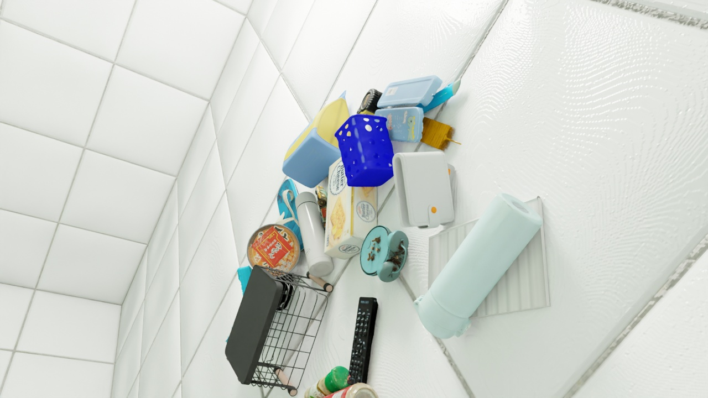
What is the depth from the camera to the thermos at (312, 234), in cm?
112.8
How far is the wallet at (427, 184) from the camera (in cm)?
78.5
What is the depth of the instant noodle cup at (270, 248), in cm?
120.6
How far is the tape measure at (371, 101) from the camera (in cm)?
109.1
